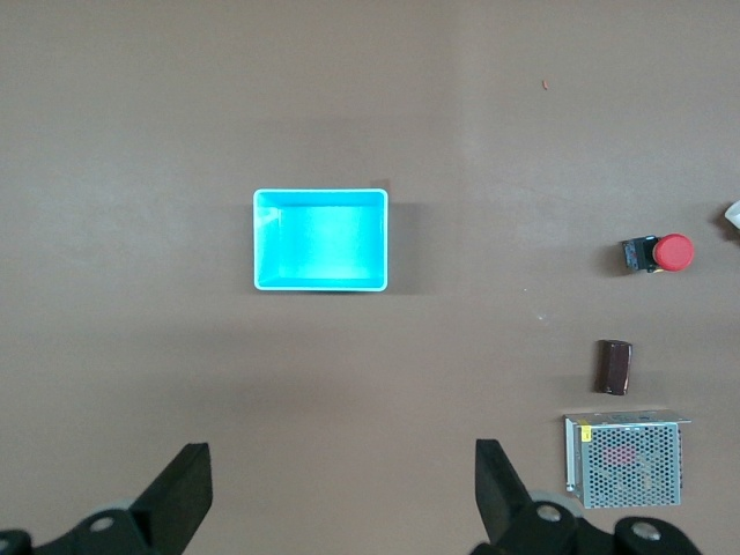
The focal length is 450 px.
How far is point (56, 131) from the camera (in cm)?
55.8
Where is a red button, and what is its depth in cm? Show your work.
Location: (674, 249)
Endpoints: (653, 252), (693, 252)
Apparent size = 693 − 653 = 40 px
True size ≈ 4.0 cm
Distance from the camera = focal length × true size ÷ apparent size = 450 × 4.0 ÷ 40 = 45.0 cm
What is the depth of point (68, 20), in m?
0.55
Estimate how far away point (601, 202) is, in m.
0.54
